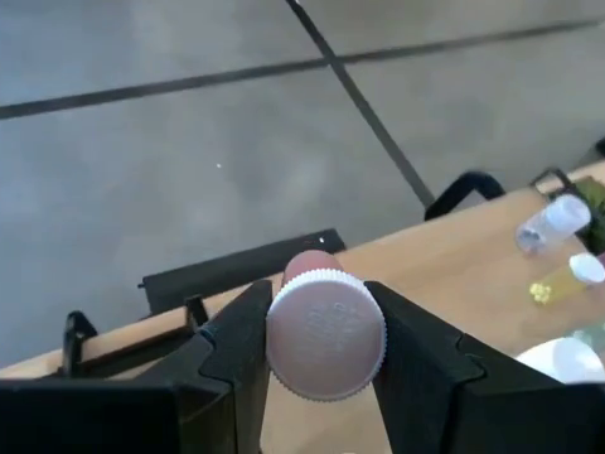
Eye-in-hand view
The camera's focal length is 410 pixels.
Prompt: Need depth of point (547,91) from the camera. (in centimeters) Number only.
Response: 239.6

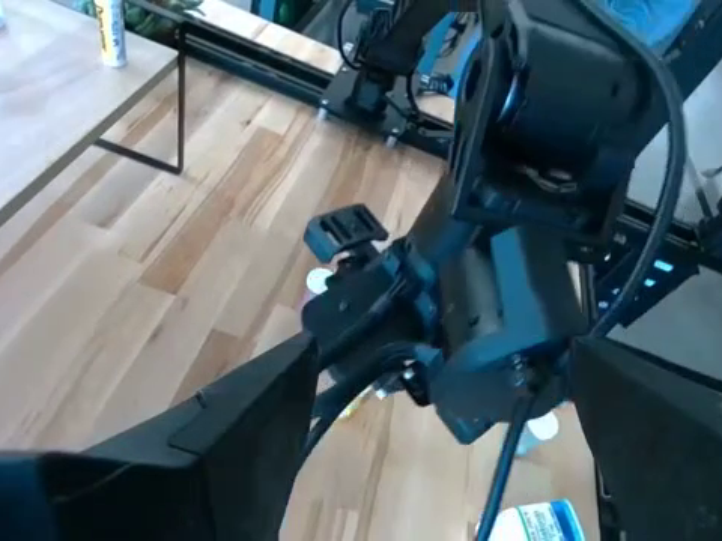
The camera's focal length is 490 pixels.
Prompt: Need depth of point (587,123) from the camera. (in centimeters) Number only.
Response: 18.1

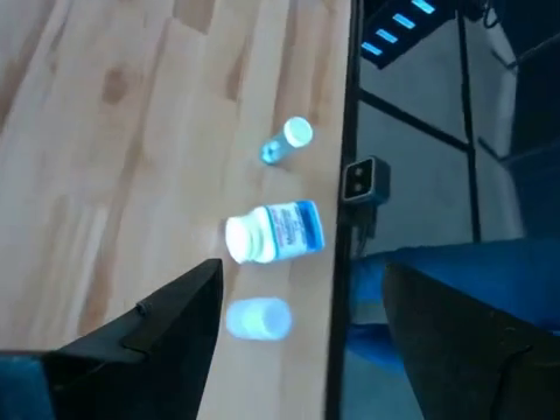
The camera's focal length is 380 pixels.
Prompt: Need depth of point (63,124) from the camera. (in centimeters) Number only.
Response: 30.4

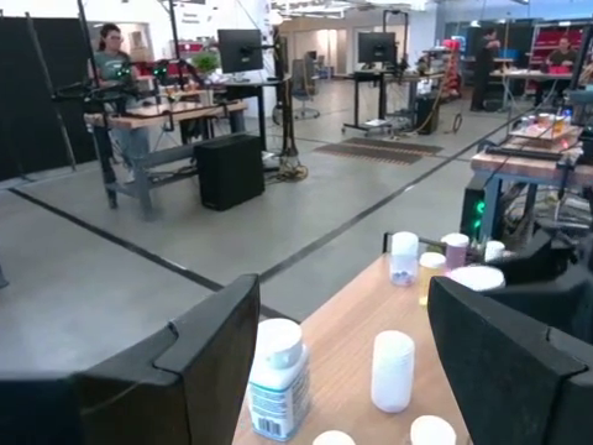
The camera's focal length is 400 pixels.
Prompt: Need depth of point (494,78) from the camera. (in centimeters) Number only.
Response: 575.6

